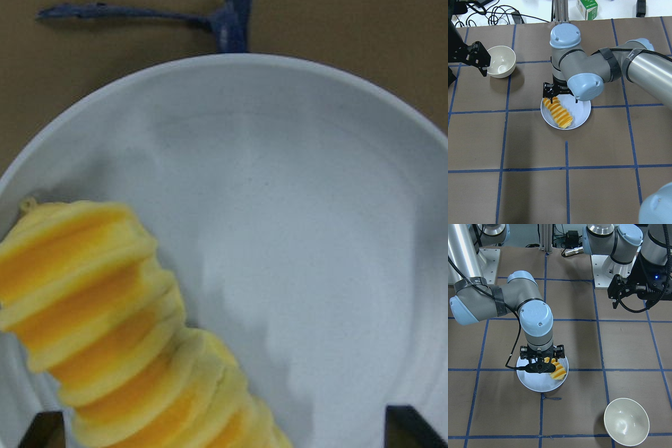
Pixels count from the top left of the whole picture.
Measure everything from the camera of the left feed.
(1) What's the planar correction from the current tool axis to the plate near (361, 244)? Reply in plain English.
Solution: 57 mm right and 48 mm up should do it.
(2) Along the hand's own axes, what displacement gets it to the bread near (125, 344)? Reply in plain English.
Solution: Roughly 30 mm left, 19 mm up and 13 mm forward.
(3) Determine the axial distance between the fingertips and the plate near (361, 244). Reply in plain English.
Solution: Something like 47 mm.
